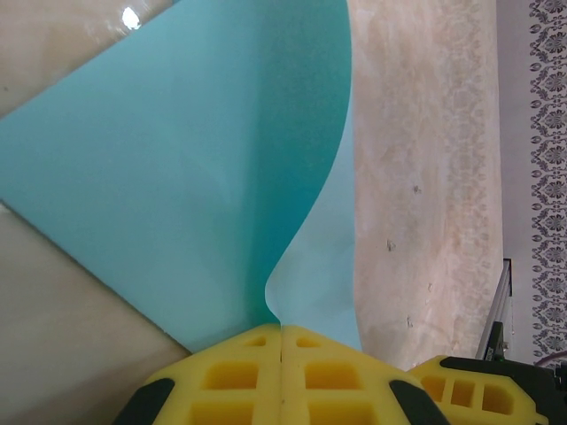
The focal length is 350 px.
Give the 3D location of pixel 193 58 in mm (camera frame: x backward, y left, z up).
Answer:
(-77, 19, 35)

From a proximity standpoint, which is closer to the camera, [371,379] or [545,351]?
[371,379]

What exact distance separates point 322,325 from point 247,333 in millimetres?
42

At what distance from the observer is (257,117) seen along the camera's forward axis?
0.09m

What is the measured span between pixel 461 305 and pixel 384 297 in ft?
0.62

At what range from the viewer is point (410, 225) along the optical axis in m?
0.21

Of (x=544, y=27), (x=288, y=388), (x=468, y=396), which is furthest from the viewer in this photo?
(x=544, y=27)

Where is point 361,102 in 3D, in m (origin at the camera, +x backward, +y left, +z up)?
(-0.153, -0.037, 0.050)

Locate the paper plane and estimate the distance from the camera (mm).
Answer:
[196,177], 79 mm

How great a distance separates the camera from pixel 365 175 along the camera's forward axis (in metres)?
0.16

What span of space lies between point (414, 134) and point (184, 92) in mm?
172

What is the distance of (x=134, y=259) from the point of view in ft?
0.23

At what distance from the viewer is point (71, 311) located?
62 mm

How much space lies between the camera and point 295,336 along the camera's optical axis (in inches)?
3.23

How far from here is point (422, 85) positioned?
8.80 inches

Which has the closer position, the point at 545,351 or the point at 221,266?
the point at 221,266

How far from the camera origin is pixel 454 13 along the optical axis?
0.29 m
